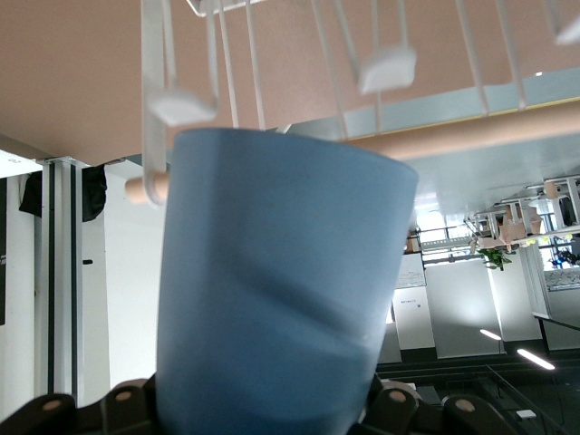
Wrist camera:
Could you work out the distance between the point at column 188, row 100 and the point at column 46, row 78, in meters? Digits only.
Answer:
0.308
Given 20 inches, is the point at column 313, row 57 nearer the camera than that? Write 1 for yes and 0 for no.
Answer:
1
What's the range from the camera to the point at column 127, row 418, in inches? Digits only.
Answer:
3.7
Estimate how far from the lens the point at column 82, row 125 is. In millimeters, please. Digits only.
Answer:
447
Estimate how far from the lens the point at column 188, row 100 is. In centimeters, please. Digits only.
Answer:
13.5
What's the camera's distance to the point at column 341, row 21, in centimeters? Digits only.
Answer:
31.3
